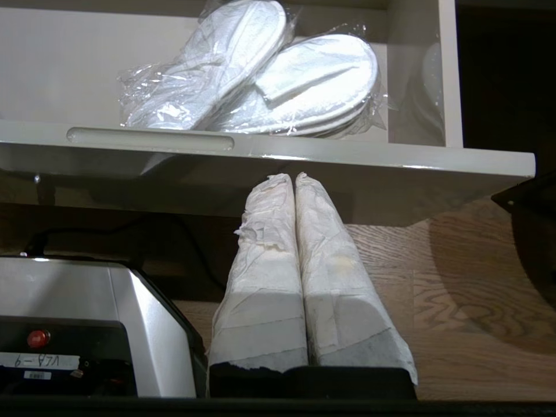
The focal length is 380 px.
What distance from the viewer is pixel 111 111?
0.489 m

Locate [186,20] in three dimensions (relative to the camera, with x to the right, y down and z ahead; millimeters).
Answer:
(-132, -269, 523)

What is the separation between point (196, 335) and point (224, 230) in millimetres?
297

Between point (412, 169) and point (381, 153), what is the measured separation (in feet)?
0.087

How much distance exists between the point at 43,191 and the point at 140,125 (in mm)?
128

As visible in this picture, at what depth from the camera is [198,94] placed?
39.7 centimetres

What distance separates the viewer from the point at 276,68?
1.502 feet

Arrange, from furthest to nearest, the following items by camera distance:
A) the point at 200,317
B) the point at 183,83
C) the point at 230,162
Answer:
the point at 200,317 → the point at 183,83 → the point at 230,162

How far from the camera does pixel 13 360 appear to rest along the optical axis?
1.771 feet

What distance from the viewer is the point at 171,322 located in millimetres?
574

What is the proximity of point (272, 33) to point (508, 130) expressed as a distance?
75.6 cm

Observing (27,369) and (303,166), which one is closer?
(303,166)

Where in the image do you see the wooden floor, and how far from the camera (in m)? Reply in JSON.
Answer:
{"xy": [467, 301], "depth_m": 0.845}

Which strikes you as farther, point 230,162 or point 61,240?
point 61,240

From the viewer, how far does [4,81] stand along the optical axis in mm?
488

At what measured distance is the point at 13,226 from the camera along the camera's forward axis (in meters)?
0.823

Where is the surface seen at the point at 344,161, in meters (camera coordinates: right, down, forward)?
(0.048, -0.034, 0.273)

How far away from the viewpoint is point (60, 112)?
484mm
